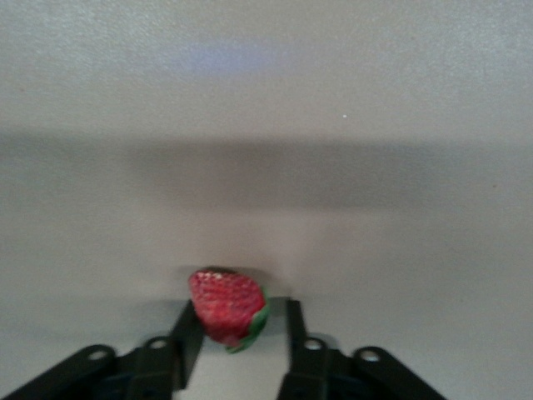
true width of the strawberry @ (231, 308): 3 centimetres.
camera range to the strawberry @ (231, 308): 13 centimetres.
